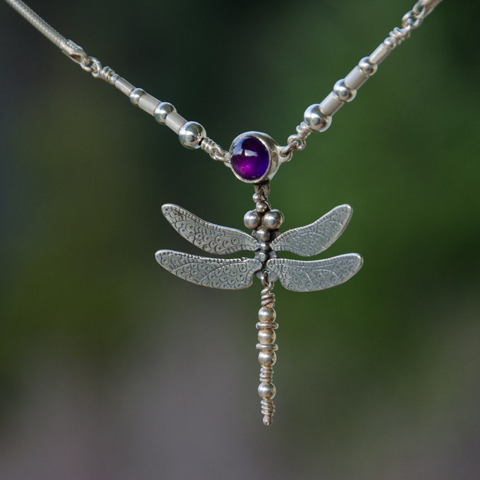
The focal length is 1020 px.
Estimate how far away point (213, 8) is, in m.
0.264
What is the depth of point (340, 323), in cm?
25.6
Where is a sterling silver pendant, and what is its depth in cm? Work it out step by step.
Pixel: (260, 265)
Edges: (164, 216), (344, 281)
Size in pixels = sqrt((344 - 164)^2 + (281 - 216)^2) = 191 px
True size ≈ 3.7 cm
Depth = focal length * true size / size in pixels = 1020 * 3.7 / 191 = 19.8 cm
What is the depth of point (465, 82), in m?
0.248
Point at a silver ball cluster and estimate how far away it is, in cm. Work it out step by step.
Pixel: (263, 223)
Edges: (260, 193), (265, 261)
Size in pixels = sqrt((265 - 260)^2 + (261 - 193)^2) = 68 px
True size ≈ 1.3 cm
Depth = focal length * true size / size in pixels = 1020 * 1.3 / 68 = 19.5 cm
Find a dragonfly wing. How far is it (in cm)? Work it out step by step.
Pixel: (210, 269)
Edges: (156, 260), (252, 275)
Size in pixels = sqrt((252 - 156)^2 + (275 - 260)^2) = 97 px
True size ≈ 1.9 cm
Depth = focal length * true size / size in pixels = 1020 * 1.9 / 97 = 20.0 cm
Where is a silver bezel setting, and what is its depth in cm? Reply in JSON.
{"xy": [271, 156], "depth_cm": 19.3}
